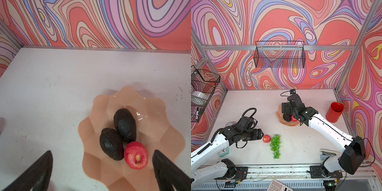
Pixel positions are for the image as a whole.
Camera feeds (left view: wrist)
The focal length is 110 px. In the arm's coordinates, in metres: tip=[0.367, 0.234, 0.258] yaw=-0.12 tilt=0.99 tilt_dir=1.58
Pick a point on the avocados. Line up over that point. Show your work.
Avocados: at (125, 126)
Going straight down, the gripper lands at: (115, 157)
Error right in the picture ≈ 0.032 m
Error up in the picture ≈ 0.067 m
Picture right, in the arm's axes = (cos(yaw), sin(yaw)) = (cos(-0.12), sin(-0.12)) = (0.993, -0.120)
Picture up, in the arm's axes = (-sin(yaw), cos(yaw)) = (0.120, 0.993)
Move = error right · picture right + error up · picture up = 0.032 · (0.993, -0.120) + 0.067 · (0.120, 0.993) = (0.040, 0.063) m
Target = tip + move = (0.367, 0.234) + (0.040, 0.063) = (0.407, 0.297) m
Distance to move = √(0.040² + 0.063²) = 0.075 m
Lined up already (within 0.02 m)? 0.075 ≥ 0.02, so no
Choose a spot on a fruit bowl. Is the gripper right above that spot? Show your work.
Fruit bowl: at (160, 132)
Going straight down, the gripper lands at: (115, 157)
Error right in the picture ≈ 0.122 m
Error up in the picture ≈ 0.054 m
Picture right, in the arm's axes = (cos(yaw), sin(yaw)) = (cos(-0.12), sin(-0.12)) = (0.993, -0.120)
Picture up, in the arm's axes = (-sin(yaw), cos(yaw)) = (0.120, 0.993)
Move = error right · picture right + error up · picture up = 0.122 · (0.993, -0.120) + 0.054 · (0.120, 0.993) = (0.128, 0.039) m
Target = tip + move = (0.367, 0.234) + (0.128, 0.039) = (0.495, 0.273) m
Distance to move = √(0.128² + 0.039²) = 0.134 m
Lined up (within 0.02 m)? 0.134 ≥ 0.02, so no
